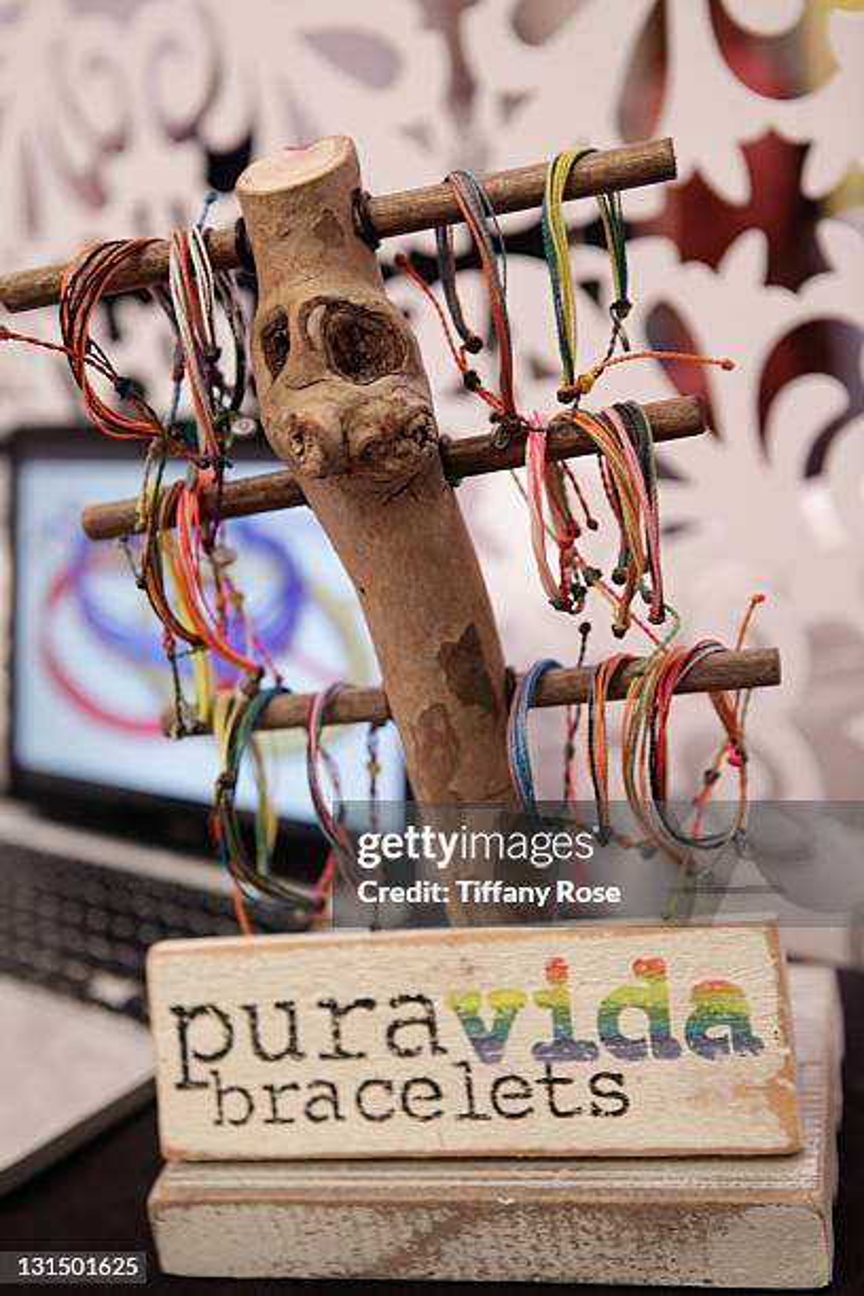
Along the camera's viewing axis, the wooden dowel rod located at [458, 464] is 91.7cm out.
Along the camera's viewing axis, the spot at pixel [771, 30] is 136.5cm out.
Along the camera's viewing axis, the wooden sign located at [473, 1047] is 92.2cm out.
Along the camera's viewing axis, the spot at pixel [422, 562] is 92.7cm out.
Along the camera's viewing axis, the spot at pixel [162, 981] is 94.3cm out.
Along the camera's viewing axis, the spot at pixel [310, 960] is 93.0cm out.
